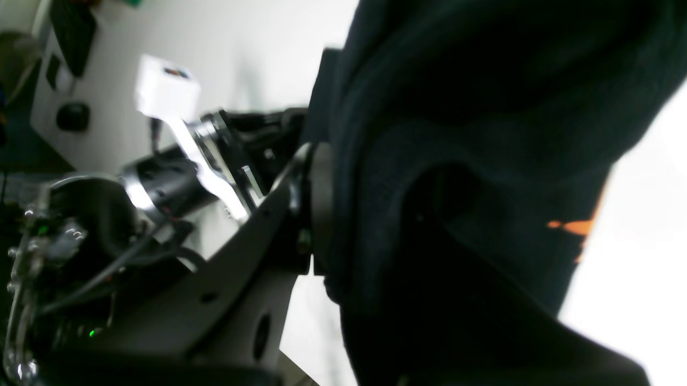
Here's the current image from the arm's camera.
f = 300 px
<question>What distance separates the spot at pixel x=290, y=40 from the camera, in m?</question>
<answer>0.31 meters</answer>
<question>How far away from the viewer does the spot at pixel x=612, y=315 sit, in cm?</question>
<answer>17 centimeters</answer>
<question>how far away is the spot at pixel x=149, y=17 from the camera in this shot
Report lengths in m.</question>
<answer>0.49 meters</answer>
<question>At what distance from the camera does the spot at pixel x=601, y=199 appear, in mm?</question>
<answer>165 millimeters</answer>
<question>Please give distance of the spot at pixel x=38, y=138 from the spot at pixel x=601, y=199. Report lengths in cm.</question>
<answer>118 centimeters</answer>
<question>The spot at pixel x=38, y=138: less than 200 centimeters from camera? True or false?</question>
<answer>true</answer>
